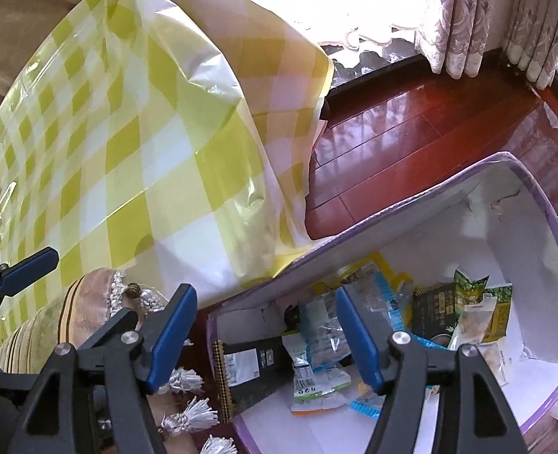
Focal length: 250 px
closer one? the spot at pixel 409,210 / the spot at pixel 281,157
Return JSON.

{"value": "spot at pixel 409,210"}

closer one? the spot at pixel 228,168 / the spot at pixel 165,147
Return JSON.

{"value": "spot at pixel 228,168"}

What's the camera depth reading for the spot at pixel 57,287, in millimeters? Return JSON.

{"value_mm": 208}

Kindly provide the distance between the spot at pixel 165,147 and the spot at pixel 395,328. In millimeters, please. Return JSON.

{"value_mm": 254}

